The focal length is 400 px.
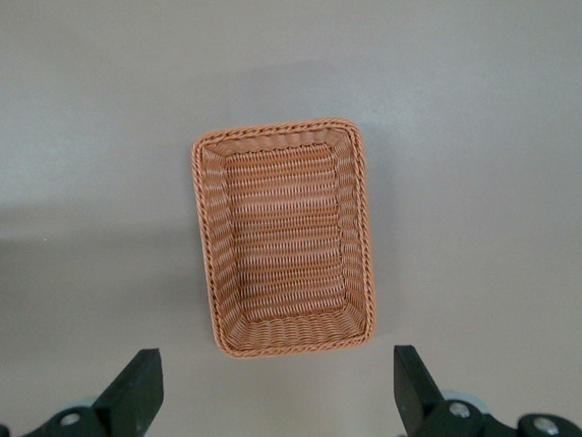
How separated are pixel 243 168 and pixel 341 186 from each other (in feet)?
0.506

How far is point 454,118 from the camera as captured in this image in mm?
593

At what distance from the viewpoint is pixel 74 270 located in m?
0.659

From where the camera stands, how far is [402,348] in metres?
0.145

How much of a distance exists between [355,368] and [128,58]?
61.4cm

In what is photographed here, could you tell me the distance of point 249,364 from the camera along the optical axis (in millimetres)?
669

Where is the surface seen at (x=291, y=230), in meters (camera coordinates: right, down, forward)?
(0.001, 0.019, 0.630)

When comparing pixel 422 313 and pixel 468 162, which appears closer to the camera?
pixel 468 162

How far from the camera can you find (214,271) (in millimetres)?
587

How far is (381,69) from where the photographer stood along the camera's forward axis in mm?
588

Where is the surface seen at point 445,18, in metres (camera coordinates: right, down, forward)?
(0.231, -0.299, 0.572)

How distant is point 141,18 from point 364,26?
33.7 cm

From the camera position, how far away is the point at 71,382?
688mm

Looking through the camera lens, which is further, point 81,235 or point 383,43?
point 81,235

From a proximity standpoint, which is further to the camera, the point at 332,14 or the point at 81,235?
the point at 81,235

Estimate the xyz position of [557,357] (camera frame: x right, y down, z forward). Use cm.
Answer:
(44.5, 23.2, 64.1)

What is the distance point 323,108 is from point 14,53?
1.584 ft

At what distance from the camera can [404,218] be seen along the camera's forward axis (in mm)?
619

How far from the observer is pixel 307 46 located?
588 mm

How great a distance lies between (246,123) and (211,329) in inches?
13.44

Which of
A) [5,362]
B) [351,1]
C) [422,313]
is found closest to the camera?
[351,1]

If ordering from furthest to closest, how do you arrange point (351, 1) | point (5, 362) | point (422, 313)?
1. point (5, 362)
2. point (422, 313)
3. point (351, 1)

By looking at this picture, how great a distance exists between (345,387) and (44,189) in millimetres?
592
